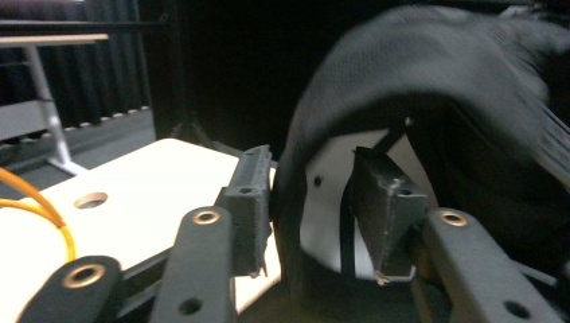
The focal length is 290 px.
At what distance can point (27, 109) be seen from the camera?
1439 mm

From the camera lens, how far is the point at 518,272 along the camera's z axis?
0.180ft

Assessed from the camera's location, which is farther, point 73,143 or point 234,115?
point 73,143

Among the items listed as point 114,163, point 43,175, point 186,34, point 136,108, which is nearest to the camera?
point 114,163

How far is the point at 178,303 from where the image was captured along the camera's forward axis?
0.047 m

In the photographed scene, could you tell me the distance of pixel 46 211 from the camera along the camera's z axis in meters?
0.142

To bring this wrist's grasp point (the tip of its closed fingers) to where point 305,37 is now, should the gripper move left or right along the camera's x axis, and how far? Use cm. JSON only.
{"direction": "right", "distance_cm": 7.3}

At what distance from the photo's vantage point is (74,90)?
1948mm

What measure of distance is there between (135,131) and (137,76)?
51.3 centimetres

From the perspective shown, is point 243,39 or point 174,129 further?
point 174,129

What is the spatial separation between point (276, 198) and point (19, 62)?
73.29 inches

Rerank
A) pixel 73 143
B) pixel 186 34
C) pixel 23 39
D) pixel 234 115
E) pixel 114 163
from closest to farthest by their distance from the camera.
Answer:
pixel 114 163, pixel 23 39, pixel 186 34, pixel 234 115, pixel 73 143

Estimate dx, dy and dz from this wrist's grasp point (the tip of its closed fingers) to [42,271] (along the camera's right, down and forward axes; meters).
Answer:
(-0.291, 0.121, 0.223)

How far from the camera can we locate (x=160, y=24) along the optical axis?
126.5 centimetres

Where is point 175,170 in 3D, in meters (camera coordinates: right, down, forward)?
(-0.207, 0.017, 0.557)

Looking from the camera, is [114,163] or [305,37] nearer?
[114,163]

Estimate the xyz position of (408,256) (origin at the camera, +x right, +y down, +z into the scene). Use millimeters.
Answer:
(34, 26, 80)

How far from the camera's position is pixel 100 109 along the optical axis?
2.135 meters

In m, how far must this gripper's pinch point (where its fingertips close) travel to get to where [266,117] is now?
1.254

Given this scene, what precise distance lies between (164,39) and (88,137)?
1.076 m

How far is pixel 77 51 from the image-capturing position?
1.892 meters

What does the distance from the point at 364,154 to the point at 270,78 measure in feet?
3.943

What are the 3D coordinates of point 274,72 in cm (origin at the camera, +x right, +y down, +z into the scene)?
(-3.7, -37.5, 122.6)

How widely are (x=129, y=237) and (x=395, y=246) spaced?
1.319 feet

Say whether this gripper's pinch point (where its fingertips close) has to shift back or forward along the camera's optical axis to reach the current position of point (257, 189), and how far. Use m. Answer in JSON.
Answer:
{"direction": "back", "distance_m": 0.032}

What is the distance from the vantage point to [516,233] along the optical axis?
0.171m

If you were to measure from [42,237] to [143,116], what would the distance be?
2.226 meters
